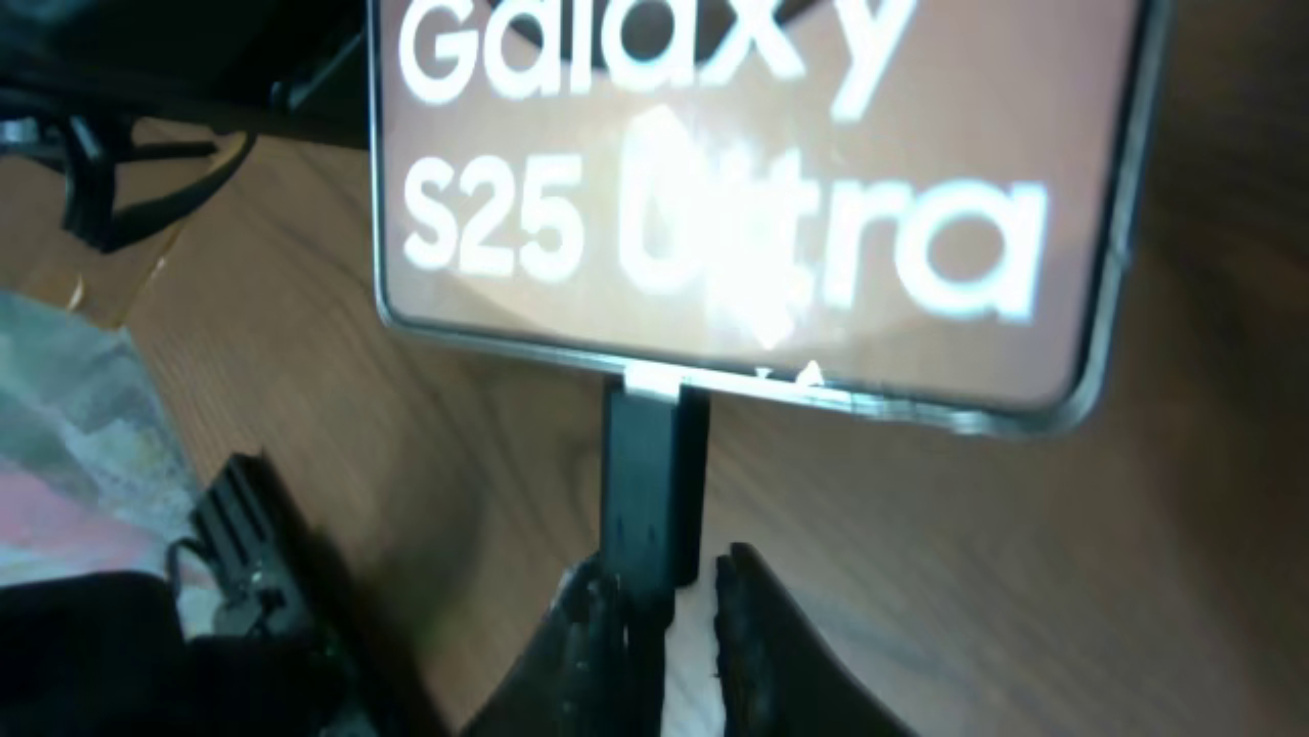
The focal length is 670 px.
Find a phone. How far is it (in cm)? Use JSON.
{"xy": [761, 197], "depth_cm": 6.3}
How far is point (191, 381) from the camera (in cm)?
59.7
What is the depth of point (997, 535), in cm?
25.3
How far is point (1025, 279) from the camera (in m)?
0.06
